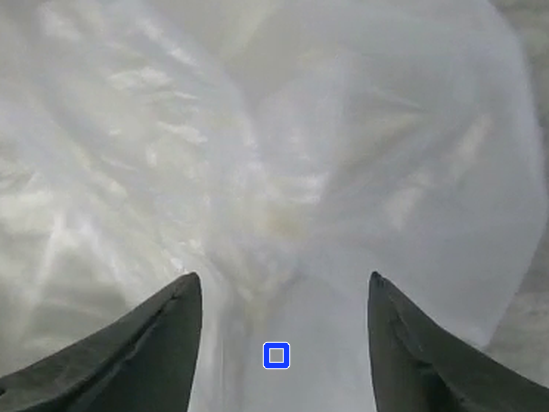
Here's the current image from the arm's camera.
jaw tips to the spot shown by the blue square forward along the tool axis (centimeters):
3
